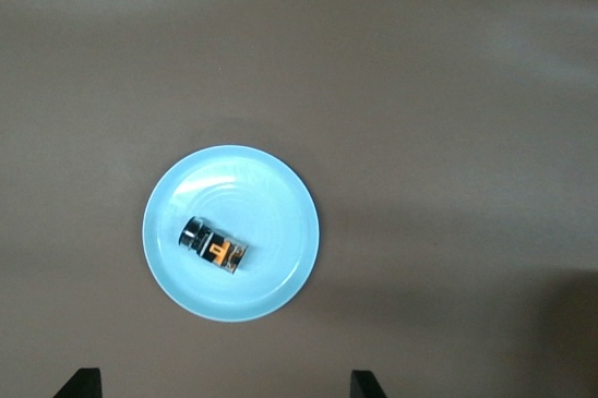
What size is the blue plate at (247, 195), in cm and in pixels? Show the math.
True size ≈ 18.6 cm
Edges: (230, 145), (230, 321)
Size in pixels = 321 - 145 = 176 px
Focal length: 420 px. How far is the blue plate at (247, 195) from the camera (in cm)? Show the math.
Depth = focal length × true size / size in pixels = 420 × 18.6 / 176 = 44.4 cm
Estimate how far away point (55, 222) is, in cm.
47.0
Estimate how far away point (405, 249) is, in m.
0.451
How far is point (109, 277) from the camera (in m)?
0.473
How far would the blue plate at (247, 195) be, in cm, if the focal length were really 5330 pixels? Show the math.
Depth = focal length × true size / size in pixels = 5330 × 18.6 / 176 = 563.3 cm
